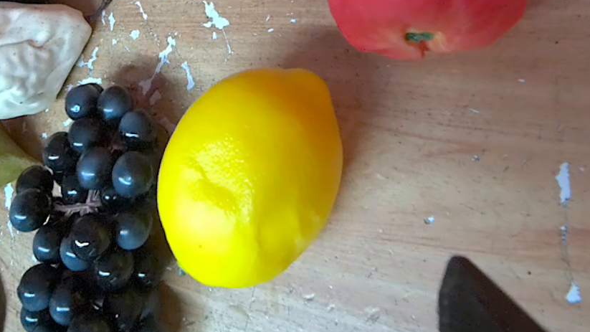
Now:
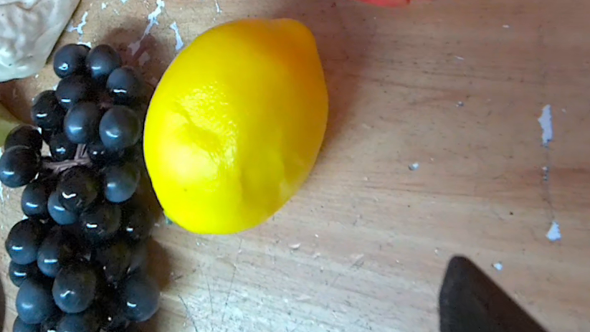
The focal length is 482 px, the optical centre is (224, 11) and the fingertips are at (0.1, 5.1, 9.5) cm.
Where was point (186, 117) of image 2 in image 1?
[201, 173]
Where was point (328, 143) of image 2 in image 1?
[342, 192]
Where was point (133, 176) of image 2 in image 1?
[145, 222]
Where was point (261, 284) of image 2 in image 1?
out of view
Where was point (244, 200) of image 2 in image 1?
[259, 257]
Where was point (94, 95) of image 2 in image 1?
[107, 139]
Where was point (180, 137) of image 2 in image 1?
[195, 192]
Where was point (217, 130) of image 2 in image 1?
[232, 187]
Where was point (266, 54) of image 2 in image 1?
[280, 110]
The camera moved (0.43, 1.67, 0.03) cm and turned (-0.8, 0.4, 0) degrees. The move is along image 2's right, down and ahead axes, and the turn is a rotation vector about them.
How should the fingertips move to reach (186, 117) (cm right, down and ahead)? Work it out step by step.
Match in image 1: (201, 173)
Lens distortion: small, but non-square pixels can throw off triangulation
Depth ≈ 17.9 cm
Right of the camera ≈ -1.4 cm
Down from the camera ≈ 3.7 cm
Offset = (right, down, depth) - fingertips = (-1.4, 3.7, 17.9) - (0.1, 5.1, 9.5) = (-1.5, -1.4, 8.4) cm
Between the fingers? no
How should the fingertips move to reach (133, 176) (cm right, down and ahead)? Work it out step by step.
Match in image 1: (145, 222)
Lens distortion: small
With the camera's turn undone = (145, 222) rotated by (0.8, -0.4, 0) degrees = (142, 214)
Disparity in y = 214 - 176 = 38 px
Pixels from centre = 214 - 11 = 203 px
Depth = (focal length * move down - pixels from centre * move ahead) / disparity = (482 * 1.67 - 203 * 0.03) / 38 = (804.94 - 6.09) / 38 = 798.85 / 38 = 21.0 cm
Right of the camera ≈ -4.0 cm
Down from the camera ≈ 6.7 cm
Offset = (right, down, depth) - fingertips = (-4.0, 6.7, 21.0) - (0.1, 5.1, 9.5) = (-4.1, 1.6, 11.5) cm
Between the fingers? no
